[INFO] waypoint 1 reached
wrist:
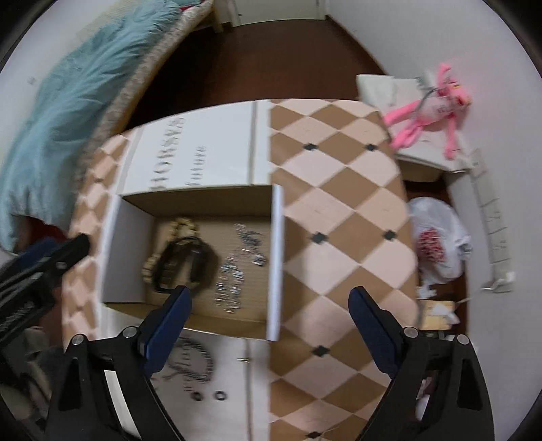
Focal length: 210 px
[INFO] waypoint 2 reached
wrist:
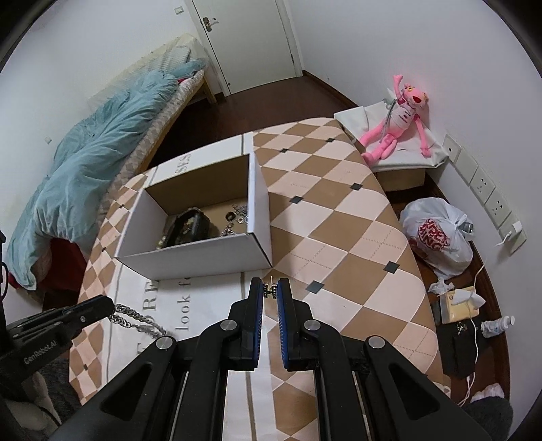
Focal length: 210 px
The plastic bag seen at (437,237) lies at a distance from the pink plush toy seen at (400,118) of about 17.8 in.
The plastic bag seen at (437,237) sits 17.1 in from the camera.
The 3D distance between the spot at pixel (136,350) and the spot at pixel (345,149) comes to 16.8 in.
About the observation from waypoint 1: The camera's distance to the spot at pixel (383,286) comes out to 7.6 in.
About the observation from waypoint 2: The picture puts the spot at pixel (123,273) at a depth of 11.0 in.
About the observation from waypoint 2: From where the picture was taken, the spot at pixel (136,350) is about 7.8 in away.
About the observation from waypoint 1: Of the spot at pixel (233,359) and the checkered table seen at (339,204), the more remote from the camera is the checkered table seen at (339,204).
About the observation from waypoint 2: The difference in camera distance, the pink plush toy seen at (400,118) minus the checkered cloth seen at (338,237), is 13.9 in.
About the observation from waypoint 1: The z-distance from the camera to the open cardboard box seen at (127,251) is 7.8 in.
